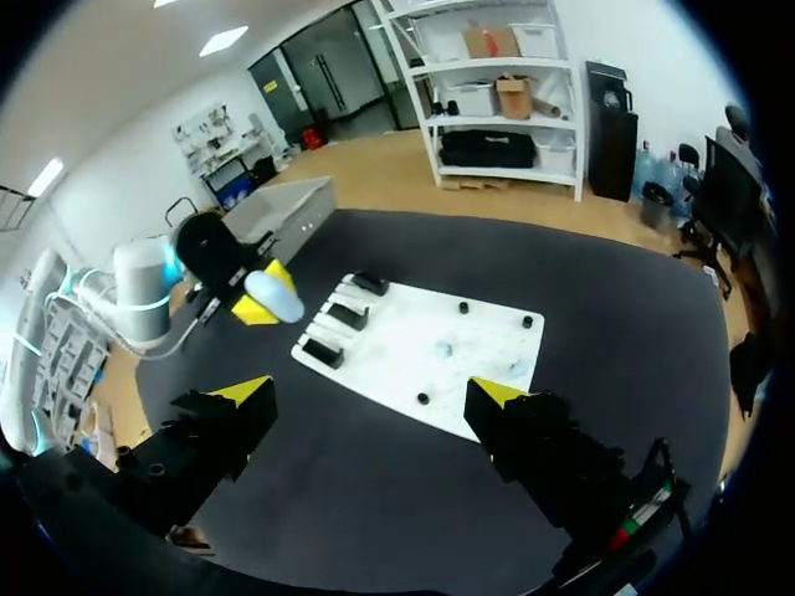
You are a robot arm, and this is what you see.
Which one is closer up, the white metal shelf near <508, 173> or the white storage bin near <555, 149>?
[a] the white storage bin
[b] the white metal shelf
a
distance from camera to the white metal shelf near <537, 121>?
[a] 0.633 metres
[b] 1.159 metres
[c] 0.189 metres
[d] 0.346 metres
b
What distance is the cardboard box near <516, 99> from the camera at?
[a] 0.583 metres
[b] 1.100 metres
b
